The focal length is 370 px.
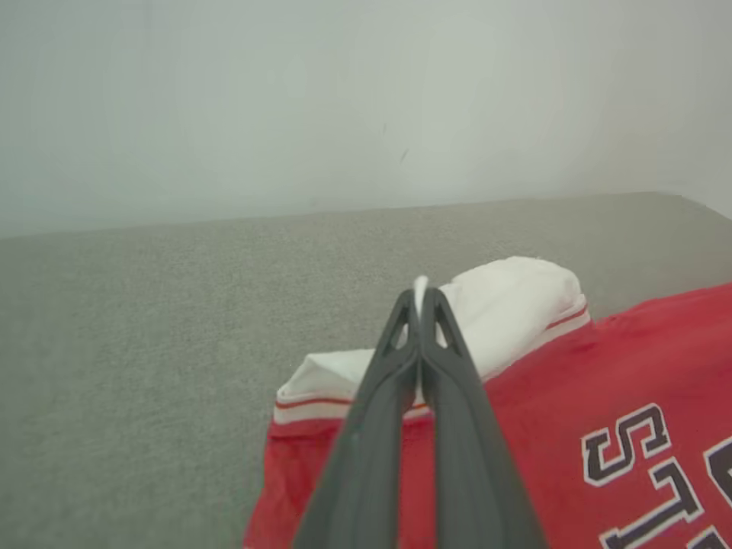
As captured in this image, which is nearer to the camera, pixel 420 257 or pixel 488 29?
pixel 420 257

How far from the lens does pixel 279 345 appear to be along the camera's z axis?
0.215 meters

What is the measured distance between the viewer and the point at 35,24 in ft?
1.114

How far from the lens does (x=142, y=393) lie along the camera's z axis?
0.185 meters

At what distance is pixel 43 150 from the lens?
0.392 m

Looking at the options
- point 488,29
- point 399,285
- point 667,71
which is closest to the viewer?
point 399,285

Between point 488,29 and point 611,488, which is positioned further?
point 488,29

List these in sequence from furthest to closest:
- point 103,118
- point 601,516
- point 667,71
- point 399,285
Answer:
point 667,71, point 103,118, point 399,285, point 601,516

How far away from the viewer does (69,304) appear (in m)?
0.232

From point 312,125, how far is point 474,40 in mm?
232

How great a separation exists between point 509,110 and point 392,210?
292mm

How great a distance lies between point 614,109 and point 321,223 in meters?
0.579

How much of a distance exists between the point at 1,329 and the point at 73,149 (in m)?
0.259

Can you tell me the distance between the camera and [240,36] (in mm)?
390

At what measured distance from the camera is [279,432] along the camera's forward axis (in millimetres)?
168

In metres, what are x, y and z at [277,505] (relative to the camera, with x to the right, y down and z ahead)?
(-0.034, 0.090, 0.143)

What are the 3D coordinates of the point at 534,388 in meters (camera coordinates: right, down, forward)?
(0.097, 0.066, 0.203)

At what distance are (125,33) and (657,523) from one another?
532 mm

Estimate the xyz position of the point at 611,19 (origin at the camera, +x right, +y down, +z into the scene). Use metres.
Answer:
(0.354, -0.373, 0.500)

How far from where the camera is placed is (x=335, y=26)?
1.343 ft

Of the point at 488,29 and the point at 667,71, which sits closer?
the point at 488,29

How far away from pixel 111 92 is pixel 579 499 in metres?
0.498

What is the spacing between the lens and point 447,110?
502 mm
